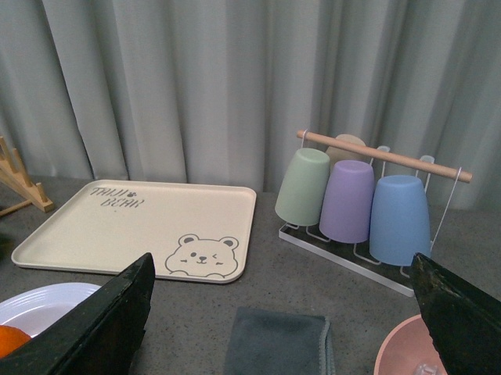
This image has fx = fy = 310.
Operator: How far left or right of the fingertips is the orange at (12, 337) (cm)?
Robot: I'd say 25.8 cm to the left.
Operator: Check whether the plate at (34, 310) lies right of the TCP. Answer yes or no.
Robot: no
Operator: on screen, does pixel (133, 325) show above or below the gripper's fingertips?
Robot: In the image, pixel (133, 325) is below the gripper's fingertips.
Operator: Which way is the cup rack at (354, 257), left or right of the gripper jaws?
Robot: Right, that's it.
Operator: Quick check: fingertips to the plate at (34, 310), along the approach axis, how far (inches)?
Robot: 7.5 in or so.
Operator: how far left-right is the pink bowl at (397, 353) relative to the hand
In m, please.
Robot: Roughly 0.130 m to the right for the pink bowl at (397, 353).
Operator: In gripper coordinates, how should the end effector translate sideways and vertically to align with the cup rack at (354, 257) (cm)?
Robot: To center the cup rack at (354, 257) on the tool axis, the gripper moves 15.3 cm to the right and 26.5 cm down.
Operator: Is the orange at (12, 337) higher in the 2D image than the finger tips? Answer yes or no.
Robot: No.
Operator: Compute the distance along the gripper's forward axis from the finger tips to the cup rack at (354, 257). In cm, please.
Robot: 29.6 cm along the approach axis.
